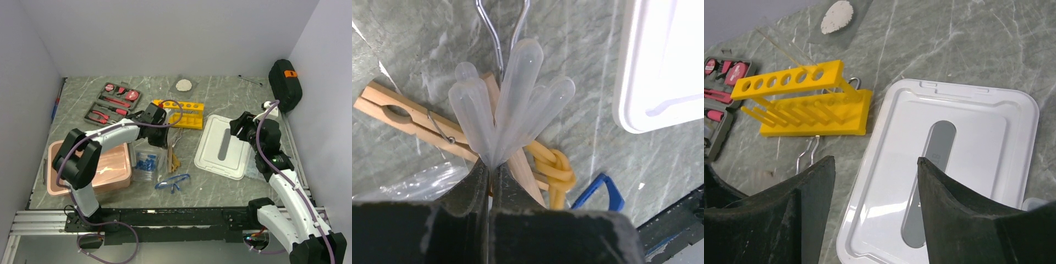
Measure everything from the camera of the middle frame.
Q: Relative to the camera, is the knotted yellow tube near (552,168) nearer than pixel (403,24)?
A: Nope.
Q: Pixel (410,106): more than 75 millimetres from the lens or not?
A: Yep.
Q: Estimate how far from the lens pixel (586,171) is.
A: Approximately 248 millimetres.
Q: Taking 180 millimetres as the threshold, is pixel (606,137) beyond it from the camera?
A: Yep.
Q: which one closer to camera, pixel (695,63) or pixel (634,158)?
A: Pixel (695,63) sits closer.
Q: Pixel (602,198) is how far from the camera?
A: The depth is 277 millimetres.
